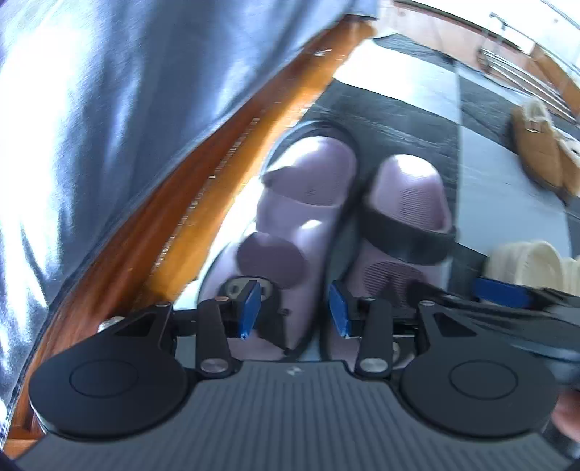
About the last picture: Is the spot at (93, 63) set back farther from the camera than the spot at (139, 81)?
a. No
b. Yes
a
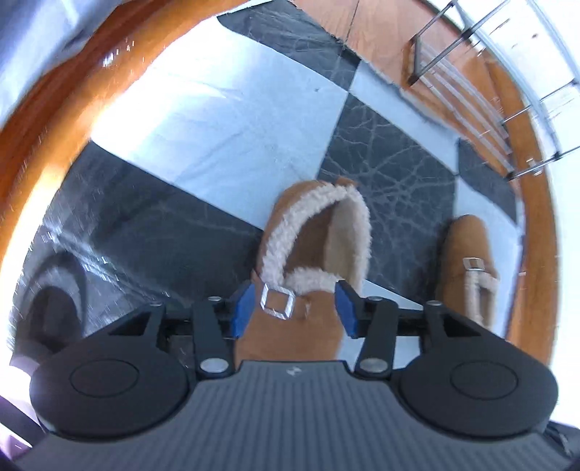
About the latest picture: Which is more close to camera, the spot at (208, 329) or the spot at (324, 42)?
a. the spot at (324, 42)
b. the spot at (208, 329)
b
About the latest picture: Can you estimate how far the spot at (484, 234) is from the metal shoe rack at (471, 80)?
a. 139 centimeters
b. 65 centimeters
b
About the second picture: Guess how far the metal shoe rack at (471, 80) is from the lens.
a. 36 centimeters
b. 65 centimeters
b
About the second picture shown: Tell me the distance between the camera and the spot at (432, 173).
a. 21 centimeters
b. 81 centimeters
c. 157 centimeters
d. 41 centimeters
d
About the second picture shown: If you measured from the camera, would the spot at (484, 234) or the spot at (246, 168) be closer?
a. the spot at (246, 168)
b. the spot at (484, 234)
a
